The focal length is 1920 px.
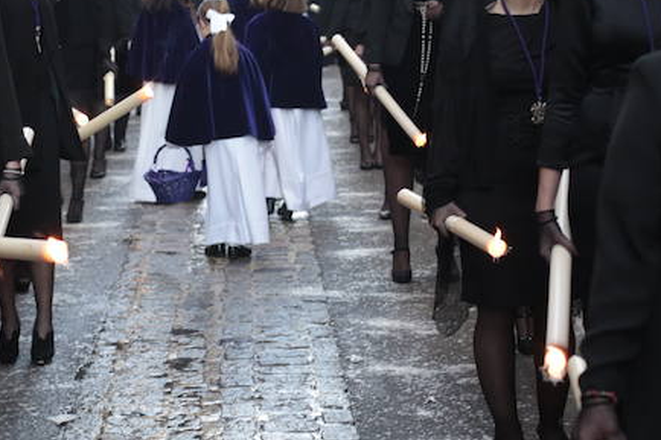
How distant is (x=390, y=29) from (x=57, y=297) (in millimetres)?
2261

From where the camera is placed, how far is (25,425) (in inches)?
274

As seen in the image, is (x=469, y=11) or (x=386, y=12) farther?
(x=386, y=12)

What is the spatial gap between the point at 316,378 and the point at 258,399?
0.43 m

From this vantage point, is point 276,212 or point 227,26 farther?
point 276,212

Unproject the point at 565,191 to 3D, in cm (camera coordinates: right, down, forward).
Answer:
(67, -8, 556)

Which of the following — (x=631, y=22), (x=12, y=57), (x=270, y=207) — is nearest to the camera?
(x=631, y=22)

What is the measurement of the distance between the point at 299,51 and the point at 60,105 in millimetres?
4699

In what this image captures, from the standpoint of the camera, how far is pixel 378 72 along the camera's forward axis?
33.2 feet

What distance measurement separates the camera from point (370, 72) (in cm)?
1012

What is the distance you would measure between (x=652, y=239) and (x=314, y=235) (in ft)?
26.7

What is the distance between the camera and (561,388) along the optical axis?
249 inches

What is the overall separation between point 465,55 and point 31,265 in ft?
10.8

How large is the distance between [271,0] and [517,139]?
6266 millimetres

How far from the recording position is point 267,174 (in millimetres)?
11888

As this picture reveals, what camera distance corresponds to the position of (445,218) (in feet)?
19.1

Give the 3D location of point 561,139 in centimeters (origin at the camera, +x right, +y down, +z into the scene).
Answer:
(64, -23, 539)

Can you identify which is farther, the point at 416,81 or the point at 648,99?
the point at 416,81

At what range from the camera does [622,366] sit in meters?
3.62

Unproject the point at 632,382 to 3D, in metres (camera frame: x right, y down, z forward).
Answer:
(0.56, 0.30, 3.63)

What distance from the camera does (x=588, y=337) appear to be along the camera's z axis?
12.0ft

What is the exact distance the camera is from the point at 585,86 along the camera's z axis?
530 cm

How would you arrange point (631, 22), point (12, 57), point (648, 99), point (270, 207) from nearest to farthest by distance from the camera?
point (648, 99) < point (631, 22) < point (12, 57) < point (270, 207)
